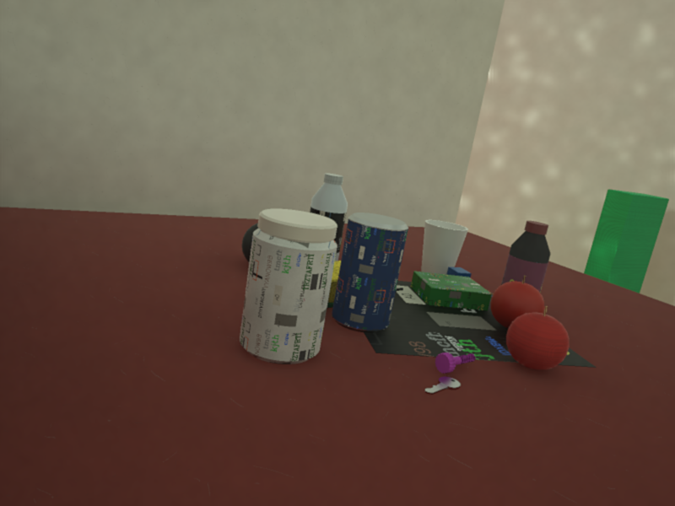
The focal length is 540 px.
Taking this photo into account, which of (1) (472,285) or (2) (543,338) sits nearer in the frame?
(2) (543,338)

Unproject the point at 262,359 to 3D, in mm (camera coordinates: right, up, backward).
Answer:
(-67, -96, -480)

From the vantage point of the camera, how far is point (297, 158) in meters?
1.126

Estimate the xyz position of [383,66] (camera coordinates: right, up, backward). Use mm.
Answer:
(100, 408, -1169)

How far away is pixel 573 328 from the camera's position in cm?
72.5

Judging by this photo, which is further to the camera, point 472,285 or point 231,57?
point 231,57

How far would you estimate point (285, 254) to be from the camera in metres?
0.450

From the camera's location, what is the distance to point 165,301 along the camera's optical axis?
57.9 centimetres

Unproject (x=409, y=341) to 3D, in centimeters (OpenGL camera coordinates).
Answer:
(7.8, -9.6, -58.0)

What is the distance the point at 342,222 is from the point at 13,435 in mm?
578

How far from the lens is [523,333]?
54.5cm

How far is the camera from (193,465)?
33.0cm

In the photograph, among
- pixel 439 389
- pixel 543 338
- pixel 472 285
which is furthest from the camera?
pixel 472 285

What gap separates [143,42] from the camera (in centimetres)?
91.2

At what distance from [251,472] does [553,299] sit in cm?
66.0

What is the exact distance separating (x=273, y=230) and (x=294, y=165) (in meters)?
0.696

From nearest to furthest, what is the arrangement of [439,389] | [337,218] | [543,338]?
[439,389] → [543,338] → [337,218]

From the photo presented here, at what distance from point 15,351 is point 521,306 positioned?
0.526m

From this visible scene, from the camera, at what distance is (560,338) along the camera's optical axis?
0.538 m

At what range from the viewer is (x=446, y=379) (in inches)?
19.63

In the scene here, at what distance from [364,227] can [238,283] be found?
8.04 inches

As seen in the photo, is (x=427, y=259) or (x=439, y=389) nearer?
(x=439, y=389)

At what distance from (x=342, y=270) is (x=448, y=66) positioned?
0.855m
